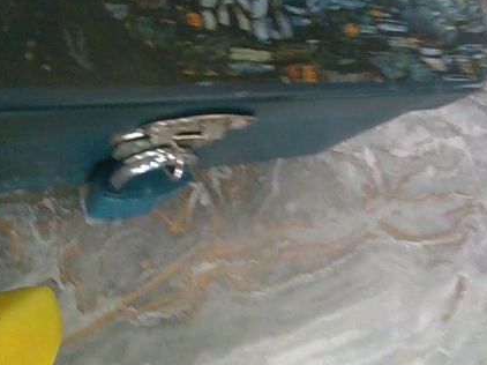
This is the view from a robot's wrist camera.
(1) In this wrist camera shot, should the padlock seen at (132, 190) be moved to the right or to the left to line up with the gripper?
Solution: Right.
(2) With a forward move of 0.013 m, do the fingertips end up short of where they'd be level with the padlock seen at (132, 190)?
Solution: Yes.
(3) The key seen at (148, 161) to the right of the gripper?
Solution: No.
